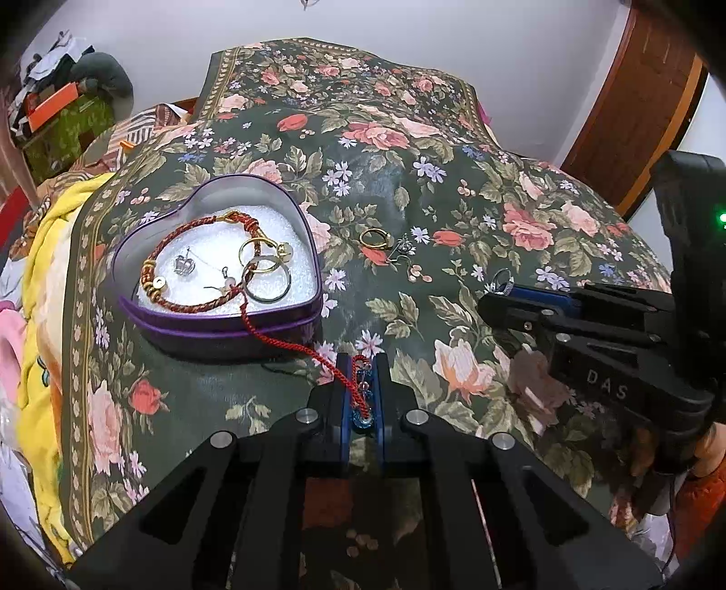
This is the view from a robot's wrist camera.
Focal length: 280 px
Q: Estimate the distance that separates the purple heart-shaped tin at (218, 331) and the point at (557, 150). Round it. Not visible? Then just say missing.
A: 258 cm
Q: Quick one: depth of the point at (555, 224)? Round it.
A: 21 cm
